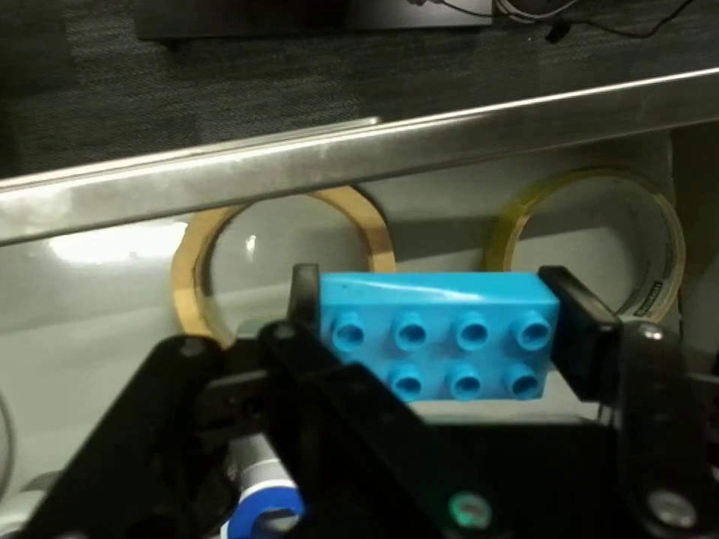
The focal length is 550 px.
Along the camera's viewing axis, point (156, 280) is 0.240 m out.
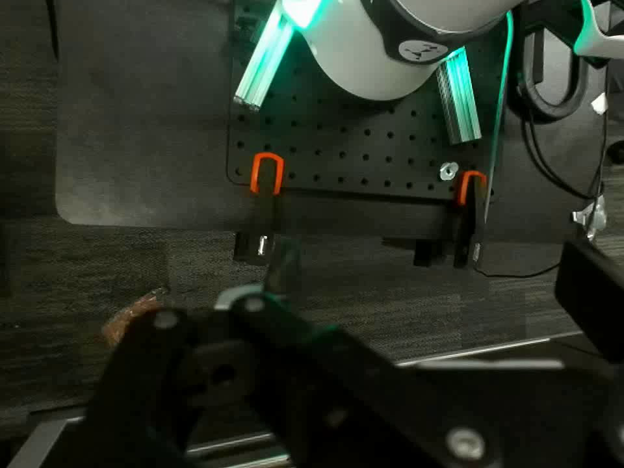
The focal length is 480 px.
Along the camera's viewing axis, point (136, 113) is 0.469 m out.
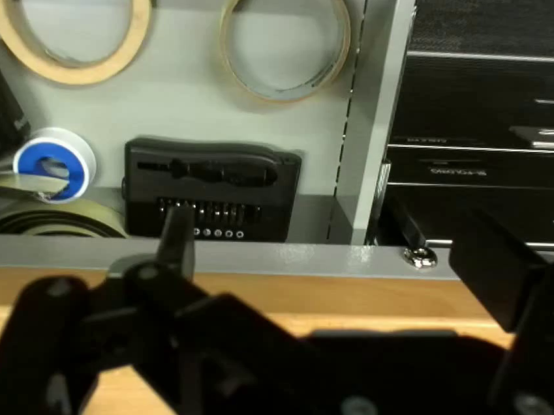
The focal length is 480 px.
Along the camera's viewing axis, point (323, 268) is 0.306 m out.
